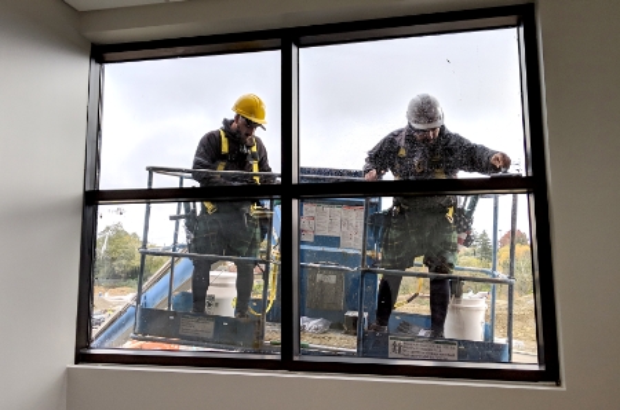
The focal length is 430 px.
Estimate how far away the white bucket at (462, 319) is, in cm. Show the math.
Edge pixels: (465, 298), (465, 340)
Physical span: about 21.0 cm
Apparent span = 340 - 298 = 42 px
Distance = focal length * physical span / apparent span = 430 * 21.0 / 42 = 215.0 cm
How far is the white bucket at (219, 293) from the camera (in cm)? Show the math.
Edge pixels: (224, 270), (219, 315)
Physical span: about 25.2 cm
Apparent span = sqrt((224 - 219)^2 + (315 - 270)^2) = 45 px
Distance = focal length * physical span / apparent span = 430 * 25.2 / 45 = 240.8 cm
